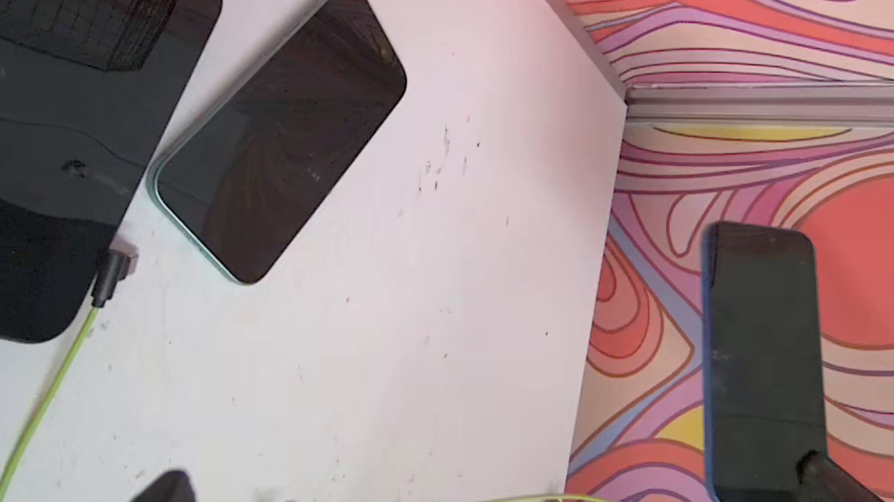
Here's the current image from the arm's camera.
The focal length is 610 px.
Query: Width across the phone @ (246, 178), please. Give it in cm. Digits only.
Result: 6.8
